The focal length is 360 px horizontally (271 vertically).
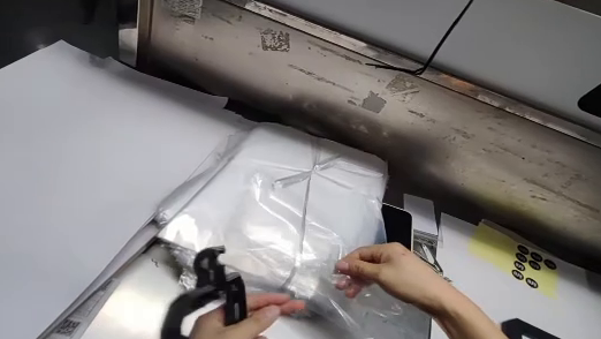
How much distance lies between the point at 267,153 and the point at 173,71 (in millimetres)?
314

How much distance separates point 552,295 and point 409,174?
295mm

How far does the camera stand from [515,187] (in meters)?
0.574

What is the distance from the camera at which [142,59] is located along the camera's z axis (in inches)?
24.90

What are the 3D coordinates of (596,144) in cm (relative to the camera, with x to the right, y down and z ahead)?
(37.8, -4.5, 48.6)

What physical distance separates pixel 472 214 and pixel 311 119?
1.116 ft

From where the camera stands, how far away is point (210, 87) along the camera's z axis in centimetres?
63.1

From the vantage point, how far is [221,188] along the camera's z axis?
42.9 cm

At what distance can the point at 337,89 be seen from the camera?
542 millimetres

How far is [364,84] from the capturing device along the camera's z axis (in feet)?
1.699

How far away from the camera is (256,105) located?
62.5 cm

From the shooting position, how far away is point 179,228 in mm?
389

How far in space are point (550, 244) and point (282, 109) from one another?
52.8cm

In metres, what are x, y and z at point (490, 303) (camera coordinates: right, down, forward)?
(0.248, 0.231, 0.516)

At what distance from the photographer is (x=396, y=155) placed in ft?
1.991

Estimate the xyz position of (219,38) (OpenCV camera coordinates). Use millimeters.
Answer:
(-127, -271, 539)
